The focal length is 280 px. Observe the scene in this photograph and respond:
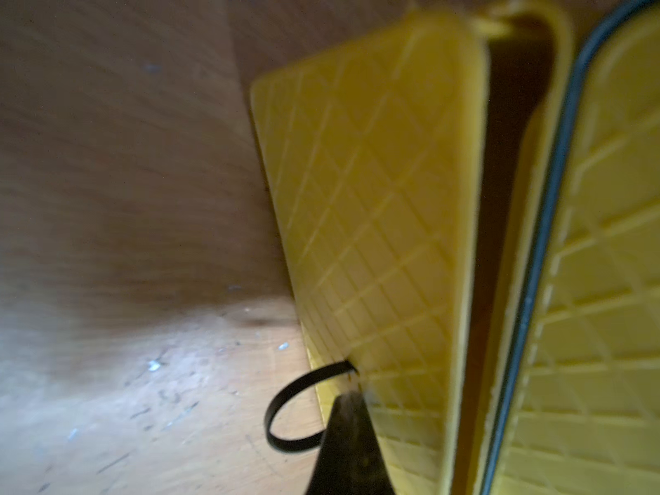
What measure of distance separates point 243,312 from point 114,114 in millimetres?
69

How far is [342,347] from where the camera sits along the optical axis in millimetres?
100

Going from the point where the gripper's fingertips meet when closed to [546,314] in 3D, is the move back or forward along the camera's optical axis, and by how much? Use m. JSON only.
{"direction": "back", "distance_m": 0.038}

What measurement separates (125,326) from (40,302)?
2.0cm

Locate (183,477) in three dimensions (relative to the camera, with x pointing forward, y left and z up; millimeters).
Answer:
(115, 60, -88)

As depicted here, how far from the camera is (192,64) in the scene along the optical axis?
0.251 feet

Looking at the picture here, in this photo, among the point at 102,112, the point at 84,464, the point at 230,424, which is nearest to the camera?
the point at 102,112

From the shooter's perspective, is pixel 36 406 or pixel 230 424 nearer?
pixel 36 406

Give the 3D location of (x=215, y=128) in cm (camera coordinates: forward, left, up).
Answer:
(8.4, 3.4, 3.3)

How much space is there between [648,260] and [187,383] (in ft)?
0.422

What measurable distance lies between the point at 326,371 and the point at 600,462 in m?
0.072

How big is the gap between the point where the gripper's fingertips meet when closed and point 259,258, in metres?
0.057

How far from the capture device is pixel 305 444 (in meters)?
0.108

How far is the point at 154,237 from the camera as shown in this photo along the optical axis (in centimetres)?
8.4

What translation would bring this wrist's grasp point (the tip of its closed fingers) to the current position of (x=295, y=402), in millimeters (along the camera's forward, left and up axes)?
(47, 21, -23)

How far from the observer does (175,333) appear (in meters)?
0.096

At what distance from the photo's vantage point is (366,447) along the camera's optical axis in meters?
0.072

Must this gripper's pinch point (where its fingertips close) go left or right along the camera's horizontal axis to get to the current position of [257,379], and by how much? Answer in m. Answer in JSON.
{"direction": "left", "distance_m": 0.035}

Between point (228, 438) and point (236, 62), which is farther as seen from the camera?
point (228, 438)

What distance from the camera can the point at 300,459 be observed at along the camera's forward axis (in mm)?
158

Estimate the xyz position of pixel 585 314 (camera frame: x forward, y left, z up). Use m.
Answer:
(0.052, -0.050, -0.012)

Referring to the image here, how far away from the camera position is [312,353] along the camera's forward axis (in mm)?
126

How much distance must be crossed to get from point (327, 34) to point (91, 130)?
0.075 meters

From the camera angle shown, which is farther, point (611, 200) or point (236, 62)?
point (236, 62)

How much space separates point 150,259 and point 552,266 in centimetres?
10.3

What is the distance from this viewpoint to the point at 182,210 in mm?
86

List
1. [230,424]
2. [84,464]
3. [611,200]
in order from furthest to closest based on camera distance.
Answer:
1. [230,424]
2. [84,464]
3. [611,200]
